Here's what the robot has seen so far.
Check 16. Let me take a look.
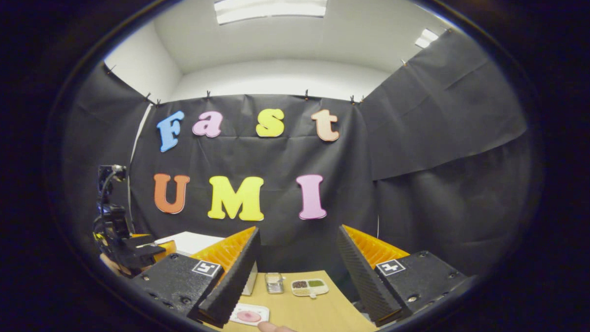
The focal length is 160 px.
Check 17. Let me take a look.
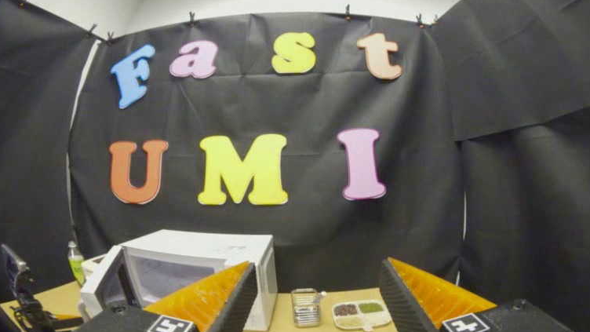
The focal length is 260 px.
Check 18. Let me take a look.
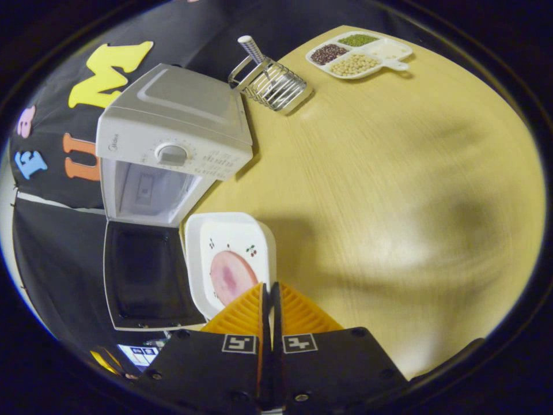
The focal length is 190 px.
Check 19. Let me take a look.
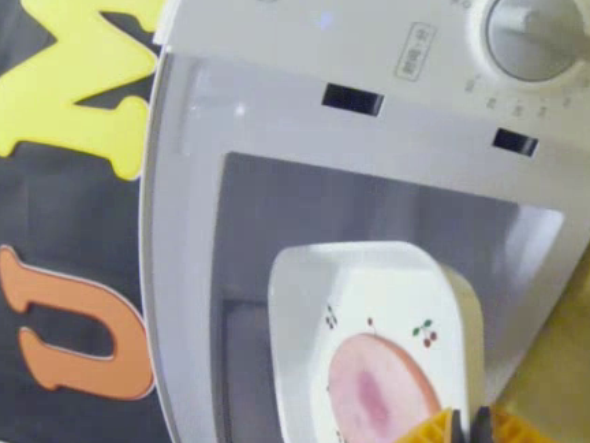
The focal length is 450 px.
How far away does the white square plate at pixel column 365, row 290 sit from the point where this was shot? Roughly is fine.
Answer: roughly 20 cm
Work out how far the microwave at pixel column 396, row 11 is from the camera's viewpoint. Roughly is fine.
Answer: roughly 11 cm
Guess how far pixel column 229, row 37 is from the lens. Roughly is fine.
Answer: roughly 11 cm
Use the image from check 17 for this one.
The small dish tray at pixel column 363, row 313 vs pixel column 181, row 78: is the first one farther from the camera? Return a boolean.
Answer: false
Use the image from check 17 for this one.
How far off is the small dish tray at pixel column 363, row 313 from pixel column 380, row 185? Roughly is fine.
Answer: roughly 54 cm
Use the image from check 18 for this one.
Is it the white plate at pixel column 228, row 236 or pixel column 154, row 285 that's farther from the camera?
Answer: pixel column 154, row 285
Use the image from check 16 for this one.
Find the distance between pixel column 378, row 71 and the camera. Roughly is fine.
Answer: roughly 191 cm
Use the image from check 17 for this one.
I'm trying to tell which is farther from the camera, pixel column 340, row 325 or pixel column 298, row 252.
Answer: pixel column 298, row 252
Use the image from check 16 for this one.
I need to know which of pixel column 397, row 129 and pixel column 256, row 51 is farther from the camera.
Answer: pixel column 256, row 51
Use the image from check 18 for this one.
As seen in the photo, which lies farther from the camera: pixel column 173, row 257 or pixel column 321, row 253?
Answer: pixel column 173, row 257
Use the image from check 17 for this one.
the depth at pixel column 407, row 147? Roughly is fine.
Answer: roughly 96 cm
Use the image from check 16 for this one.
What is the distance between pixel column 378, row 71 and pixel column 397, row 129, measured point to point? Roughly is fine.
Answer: roughly 209 cm
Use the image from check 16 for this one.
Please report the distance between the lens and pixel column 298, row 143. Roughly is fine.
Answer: roughly 103 cm
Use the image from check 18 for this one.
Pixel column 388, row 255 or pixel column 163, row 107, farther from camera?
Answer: pixel column 163, row 107
